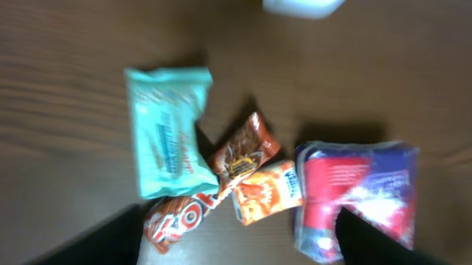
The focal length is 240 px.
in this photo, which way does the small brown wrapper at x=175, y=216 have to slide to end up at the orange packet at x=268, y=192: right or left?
right

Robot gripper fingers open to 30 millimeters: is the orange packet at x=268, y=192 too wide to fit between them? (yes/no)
yes

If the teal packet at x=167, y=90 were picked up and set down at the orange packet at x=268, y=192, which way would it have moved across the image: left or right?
right

